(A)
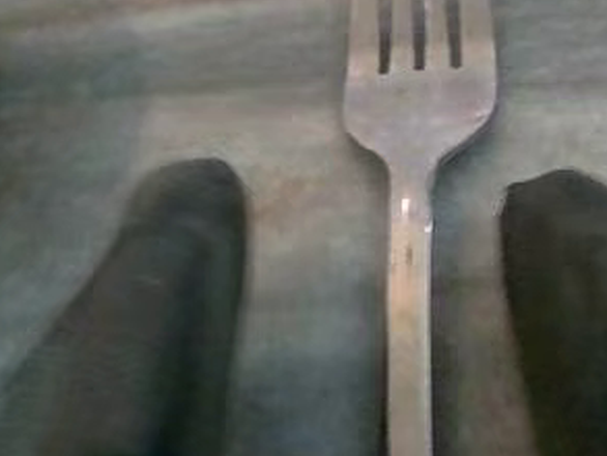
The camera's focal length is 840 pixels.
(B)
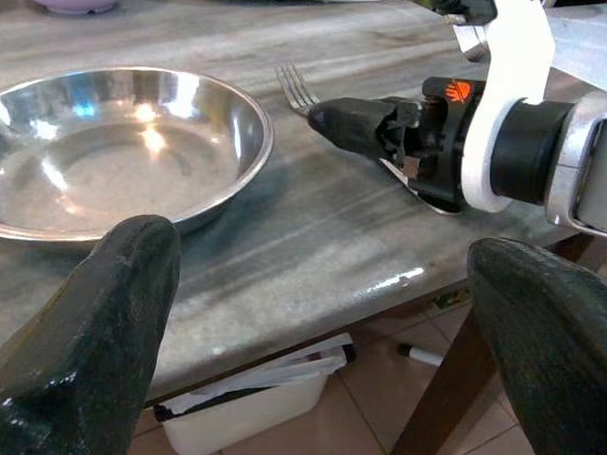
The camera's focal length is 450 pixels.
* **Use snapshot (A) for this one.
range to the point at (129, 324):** 3 inches
